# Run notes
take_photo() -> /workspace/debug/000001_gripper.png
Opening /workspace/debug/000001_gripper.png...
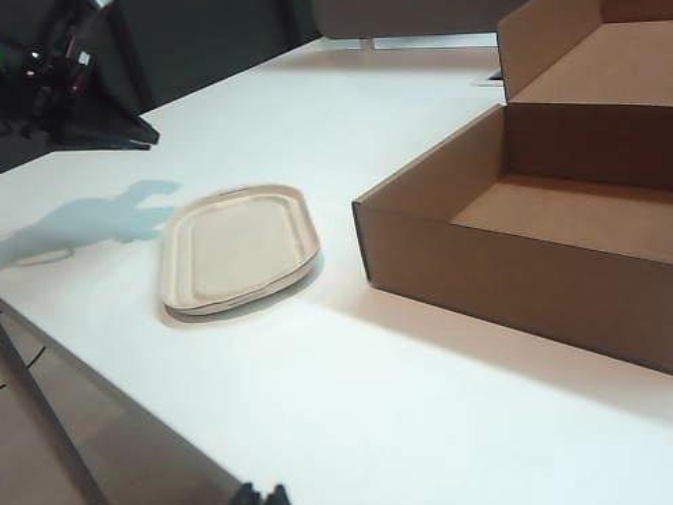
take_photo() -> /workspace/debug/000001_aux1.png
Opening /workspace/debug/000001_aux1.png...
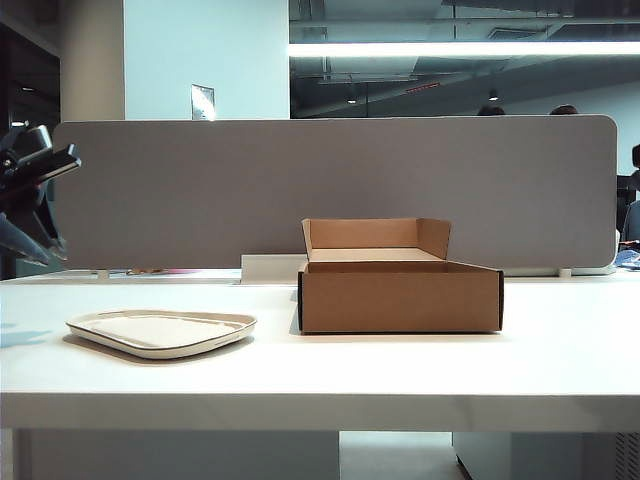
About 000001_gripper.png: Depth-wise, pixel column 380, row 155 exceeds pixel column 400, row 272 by 9.1in.
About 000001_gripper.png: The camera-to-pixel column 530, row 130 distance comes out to 18.5in.
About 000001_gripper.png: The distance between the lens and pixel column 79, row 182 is 29.9in.
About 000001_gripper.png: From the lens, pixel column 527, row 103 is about 18.1in away.
